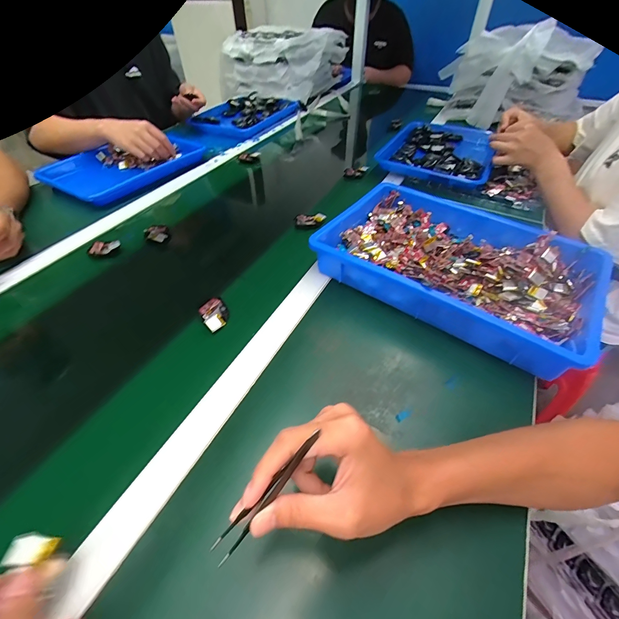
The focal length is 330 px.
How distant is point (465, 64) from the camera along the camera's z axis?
0.939m

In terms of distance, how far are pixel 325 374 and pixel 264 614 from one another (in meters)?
0.220

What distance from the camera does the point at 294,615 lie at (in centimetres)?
25.4

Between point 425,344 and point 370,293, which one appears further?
point 370,293

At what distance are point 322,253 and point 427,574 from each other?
1.233ft

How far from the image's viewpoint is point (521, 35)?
0.911m

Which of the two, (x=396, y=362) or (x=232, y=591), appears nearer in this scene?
(x=232, y=591)

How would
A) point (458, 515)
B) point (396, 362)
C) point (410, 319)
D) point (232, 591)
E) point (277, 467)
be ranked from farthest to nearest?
point (410, 319), point (396, 362), point (458, 515), point (232, 591), point (277, 467)

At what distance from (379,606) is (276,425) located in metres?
0.173

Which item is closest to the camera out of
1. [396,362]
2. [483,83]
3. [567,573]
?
[396,362]

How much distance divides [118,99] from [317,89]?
65.8 centimetres

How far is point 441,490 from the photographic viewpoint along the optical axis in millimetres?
249

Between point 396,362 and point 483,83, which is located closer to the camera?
point 396,362

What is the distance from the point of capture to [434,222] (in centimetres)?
59.4

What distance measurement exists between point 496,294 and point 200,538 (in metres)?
0.467

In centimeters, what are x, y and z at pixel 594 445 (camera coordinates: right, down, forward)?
(24.9, 11.9, 28.4)

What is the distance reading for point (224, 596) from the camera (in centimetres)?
25.7

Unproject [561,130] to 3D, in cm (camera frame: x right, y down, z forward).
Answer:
(70.3, -50.0, 90.7)

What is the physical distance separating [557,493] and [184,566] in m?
0.321

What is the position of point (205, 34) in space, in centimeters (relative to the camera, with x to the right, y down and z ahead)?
(-57.5, -151.7, 179.2)

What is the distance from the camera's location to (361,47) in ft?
4.191

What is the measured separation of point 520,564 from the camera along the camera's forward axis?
0.269 meters

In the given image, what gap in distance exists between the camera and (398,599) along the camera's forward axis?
26.8cm
